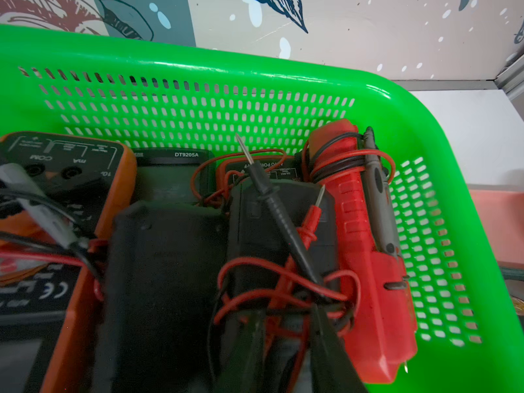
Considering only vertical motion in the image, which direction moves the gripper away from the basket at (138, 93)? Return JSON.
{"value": "down"}

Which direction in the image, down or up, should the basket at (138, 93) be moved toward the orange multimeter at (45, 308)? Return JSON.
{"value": "down"}

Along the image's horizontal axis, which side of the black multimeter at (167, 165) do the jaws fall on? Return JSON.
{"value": "right"}

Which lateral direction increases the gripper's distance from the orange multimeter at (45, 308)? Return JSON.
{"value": "right"}

